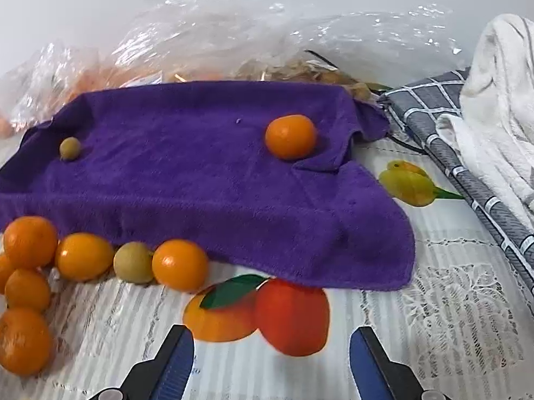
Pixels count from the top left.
The single orange at [290, 136] or the small greenish-brown fruit at [133, 262]: which is more compact in the real world? -> the small greenish-brown fruit
In the photo, compared with the small greenish-brown fruit at [133, 262], is the purple towel at [184, 182] down or up? -> up
Relative to the small greenish-brown fruit at [133, 262], tell me if the single orange at [290, 136] is right or left in the image. -> right
Pretend the robot grabs the purple towel at [184, 182] and brings it to the small olive-coloured fruit at [70, 148]. Does the gripper carry it left or right in the frame? -> left
Moving the small olive-coloured fruit at [70, 148] so it sits at the small greenish-brown fruit at [133, 262]: farther from the camera, or closer to the camera? -> closer
As the frame is displayed, does the small olive-coloured fruit at [70, 148] sit down or up from the small greenish-brown fruit at [133, 262]? -> up
